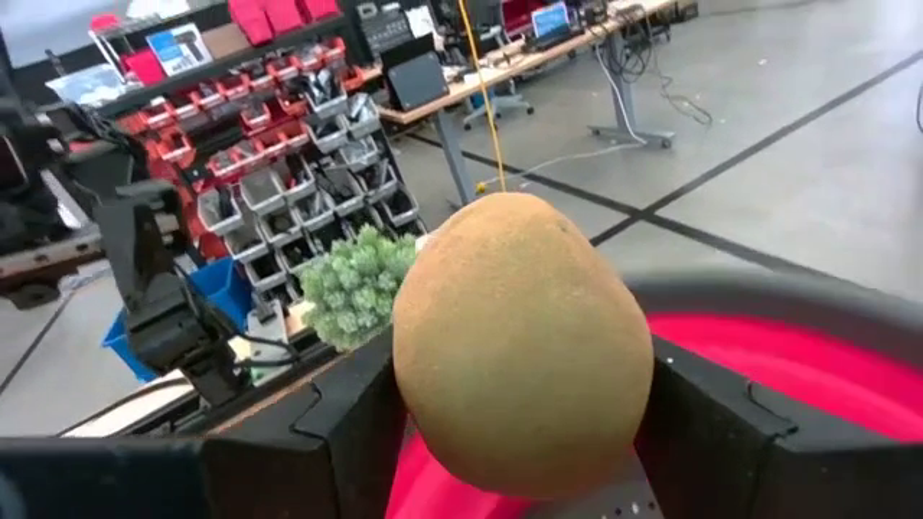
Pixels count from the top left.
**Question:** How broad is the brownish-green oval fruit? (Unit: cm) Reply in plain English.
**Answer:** Probably around 4.1 centimetres.

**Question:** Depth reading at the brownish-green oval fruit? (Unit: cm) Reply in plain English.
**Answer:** That's 7.0 centimetres.

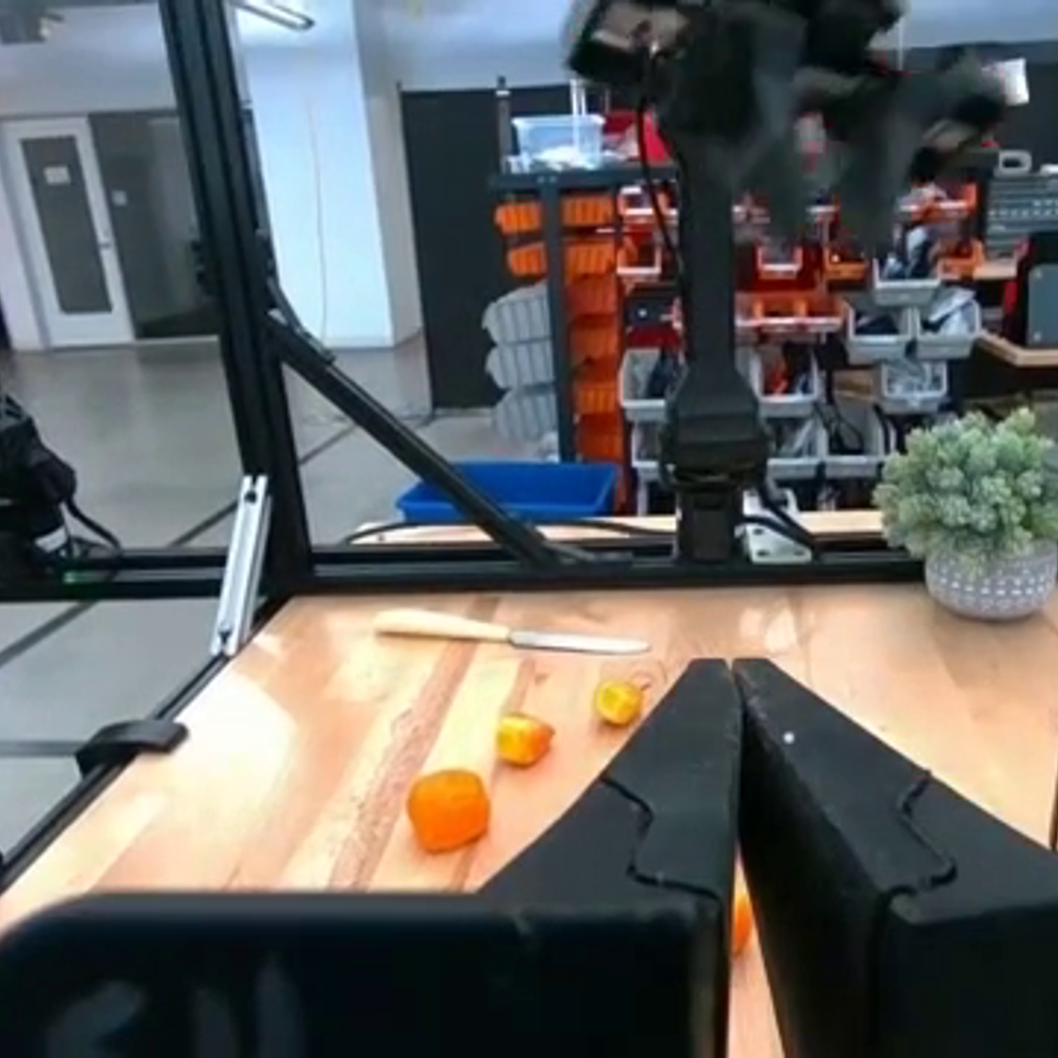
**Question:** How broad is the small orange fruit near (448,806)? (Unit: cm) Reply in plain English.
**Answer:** Probably around 4.0 centimetres.

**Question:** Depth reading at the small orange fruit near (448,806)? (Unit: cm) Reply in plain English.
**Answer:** That's 48.1 centimetres.

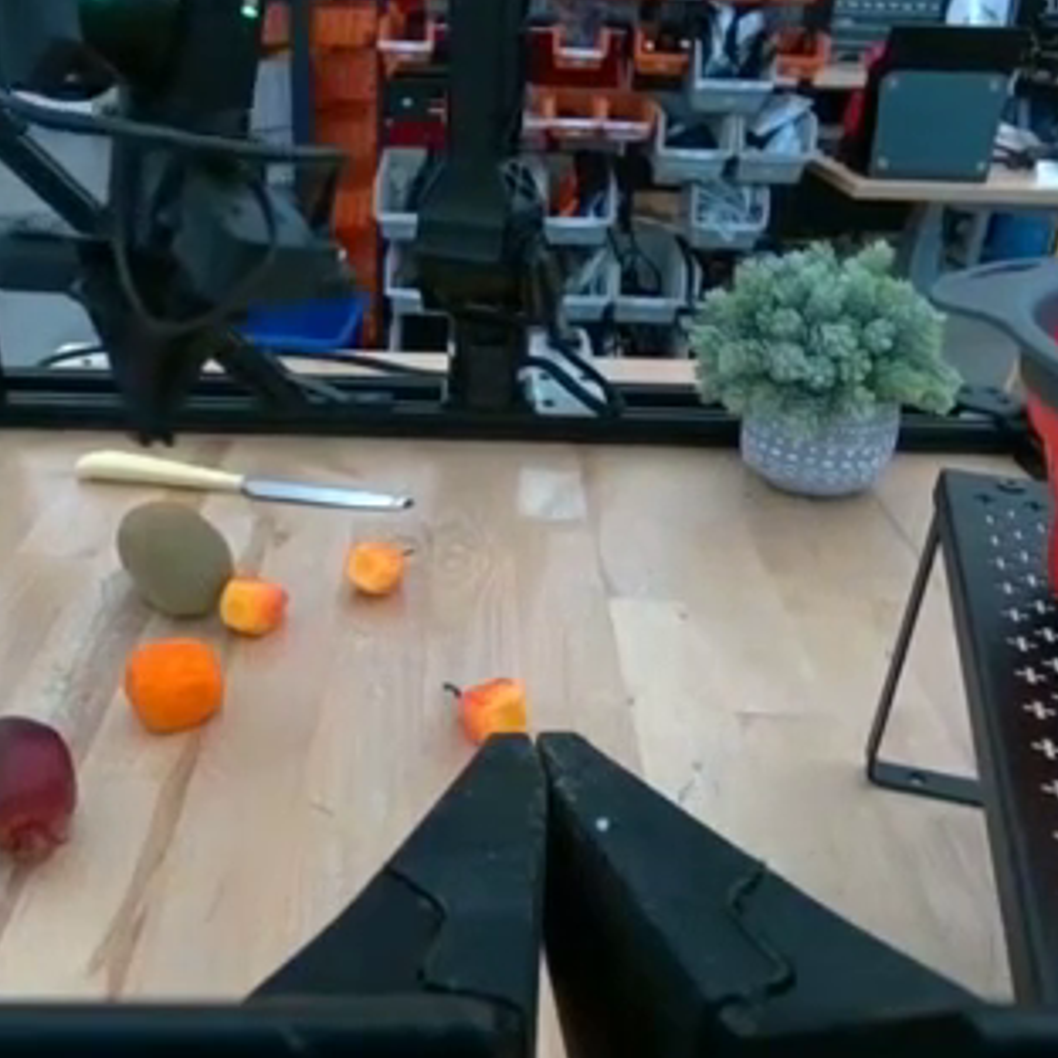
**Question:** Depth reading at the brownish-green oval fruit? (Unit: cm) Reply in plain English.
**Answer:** That's 54.5 centimetres.

